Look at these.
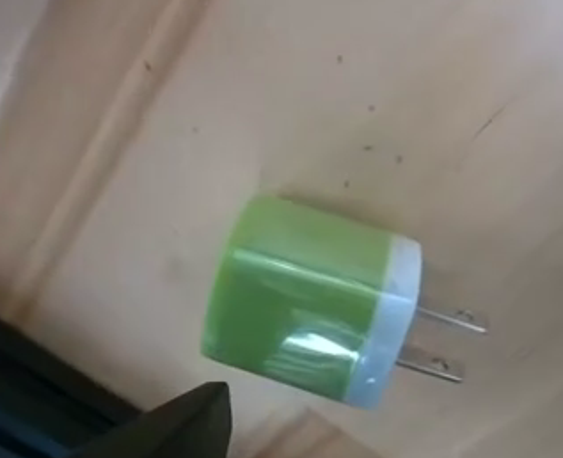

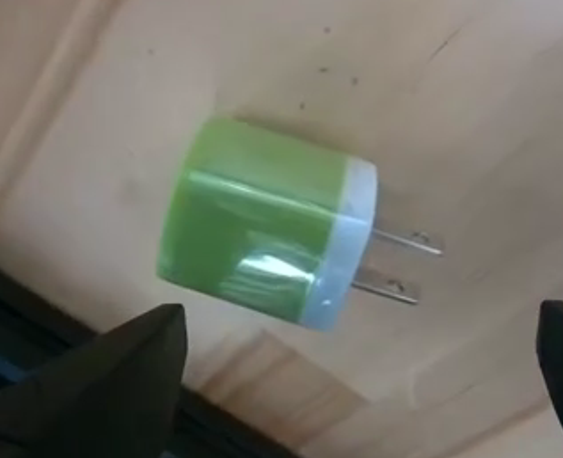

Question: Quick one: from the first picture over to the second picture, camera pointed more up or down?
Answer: down

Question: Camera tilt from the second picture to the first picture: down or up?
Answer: up

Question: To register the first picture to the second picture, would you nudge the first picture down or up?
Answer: up

